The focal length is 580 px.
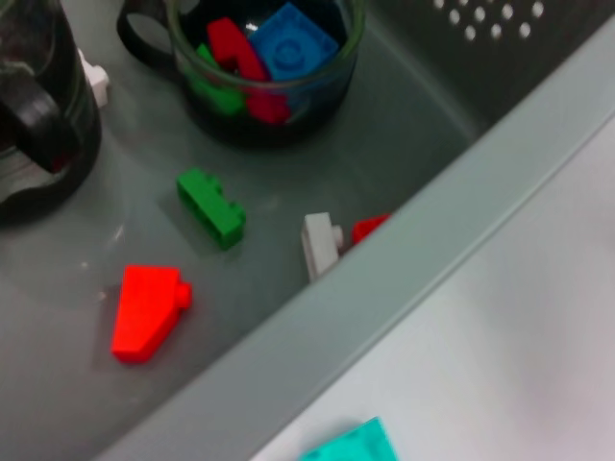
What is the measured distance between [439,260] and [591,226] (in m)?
0.211

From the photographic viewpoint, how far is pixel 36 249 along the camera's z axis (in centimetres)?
21.5

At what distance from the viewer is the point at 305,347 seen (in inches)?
2.76

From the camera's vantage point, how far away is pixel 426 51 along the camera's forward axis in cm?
25.5

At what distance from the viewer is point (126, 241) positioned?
220 millimetres

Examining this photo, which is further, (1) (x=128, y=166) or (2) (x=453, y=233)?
(1) (x=128, y=166)

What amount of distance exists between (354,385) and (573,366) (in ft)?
0.287

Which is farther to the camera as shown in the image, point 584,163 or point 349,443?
point 584,163

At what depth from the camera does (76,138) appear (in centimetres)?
15.8

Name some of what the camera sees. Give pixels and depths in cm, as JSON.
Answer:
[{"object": "green brick", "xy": [211, 206], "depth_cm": 21.3}, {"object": "teacup", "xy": [262, 68], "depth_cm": 22.5}, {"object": "red wedge", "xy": [147, 311], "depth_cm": 19.4}]

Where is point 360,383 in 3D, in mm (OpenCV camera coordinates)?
(23, 57, 223)

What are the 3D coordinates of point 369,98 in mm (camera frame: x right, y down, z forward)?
(30, -59, 256)

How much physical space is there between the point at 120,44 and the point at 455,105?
14.7cm

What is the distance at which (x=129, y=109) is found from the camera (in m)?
0.243

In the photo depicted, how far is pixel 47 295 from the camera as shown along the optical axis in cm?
20.9

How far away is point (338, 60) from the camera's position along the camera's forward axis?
0.203 m

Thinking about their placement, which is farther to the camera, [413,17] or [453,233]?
[413,17]
